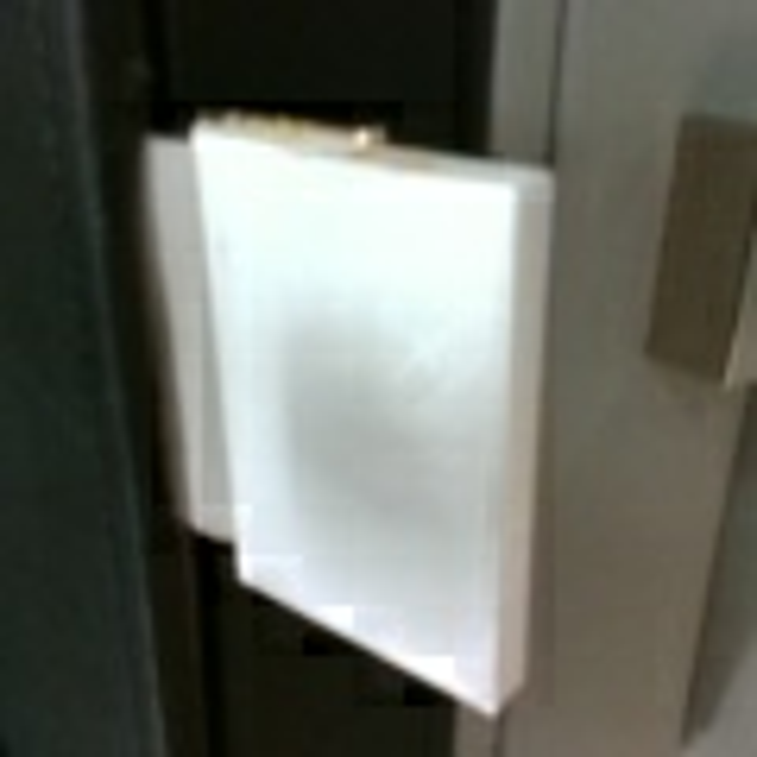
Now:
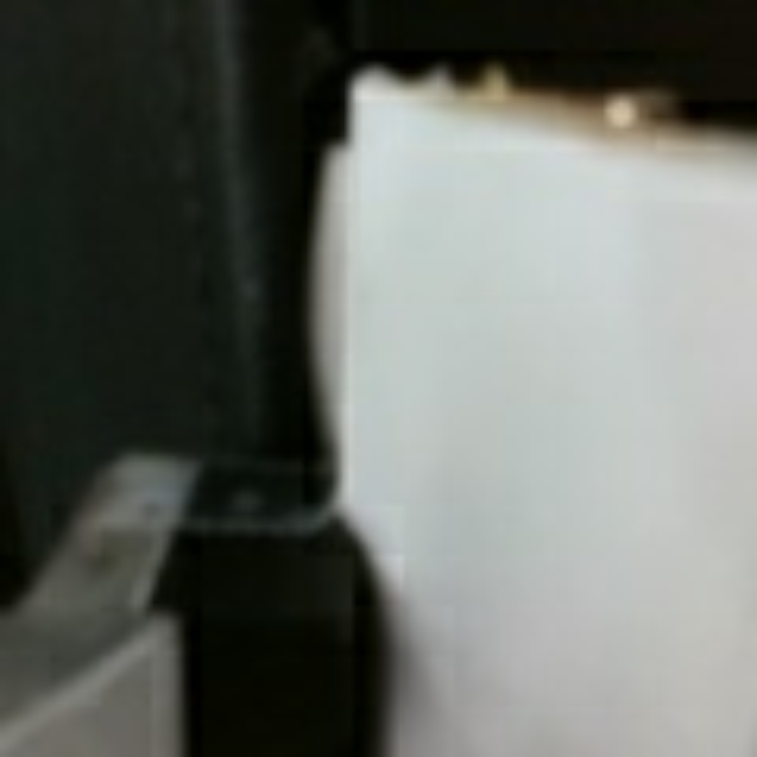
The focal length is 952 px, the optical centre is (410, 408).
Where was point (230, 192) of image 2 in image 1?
[83, 158]
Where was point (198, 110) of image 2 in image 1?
[58, 102]
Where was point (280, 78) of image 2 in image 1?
[114, 86]
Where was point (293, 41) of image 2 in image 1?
[121, 62]
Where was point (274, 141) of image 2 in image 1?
[112, 126]
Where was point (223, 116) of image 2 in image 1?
[77, 109]
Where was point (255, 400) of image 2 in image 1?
[107, 296]
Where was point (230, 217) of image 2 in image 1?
[84, 174]
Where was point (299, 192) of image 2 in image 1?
[130, 158]
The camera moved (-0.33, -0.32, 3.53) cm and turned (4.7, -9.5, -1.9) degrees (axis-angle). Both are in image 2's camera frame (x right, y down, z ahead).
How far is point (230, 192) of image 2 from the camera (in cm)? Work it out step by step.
Same point in image 1: (83, 158)
Lens distortion: small
With the camera's turn undone = (83, 158) rotated by (-4.7, 9.5, 1.9) degrees = (262, 241)
Shift in y = 241 - 192 = 49 px
Pixels from centre = 241 - 408 = -167 px
Depth = (focal length * move down - pixels from centre * move ahead) / shift = (952 * (-0.32) - (-167) * 3.53) / 49 = (-304.64 - (-589.51)) / 49 = 284.87 / 49 = 5.8 cm
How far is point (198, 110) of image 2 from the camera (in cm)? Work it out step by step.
Same point in image 1: (58, 102)
Lens distortion: small
With the camera's turn undone = (58, 102) rotated by (-4.7, 9.5, 1.9) degrees = (242, 189)
Shift in y = 189 - 110 = 79 px
Pixels from centre = 189 - 408 = -219 px
Depth = (focal length * move down - pixels from centre * move ahead) / shift = (952 * (-0.32) - (-219) * 3.53) / 79 = (-304.64 - (-773.07)) / 79 = 468.43 / 79 = 5.9 cm
